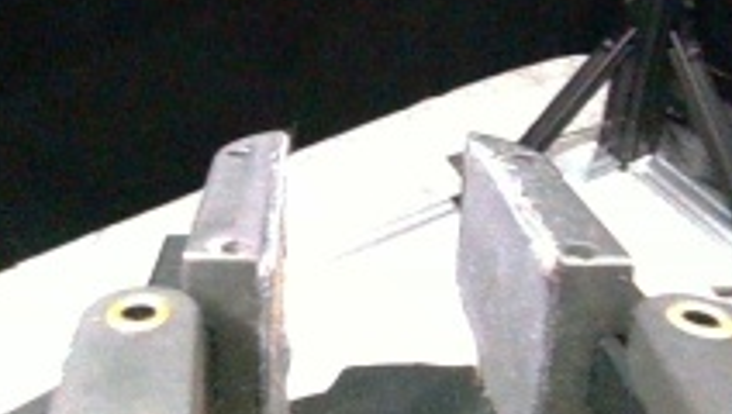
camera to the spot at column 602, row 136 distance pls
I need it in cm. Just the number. 149.6
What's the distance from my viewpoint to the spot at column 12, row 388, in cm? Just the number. 102.4
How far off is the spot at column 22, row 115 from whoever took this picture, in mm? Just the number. 999
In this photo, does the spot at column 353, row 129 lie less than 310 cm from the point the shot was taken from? Yes.
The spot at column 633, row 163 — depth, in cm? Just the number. 152.1
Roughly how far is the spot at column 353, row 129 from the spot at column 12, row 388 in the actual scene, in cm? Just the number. 68.6
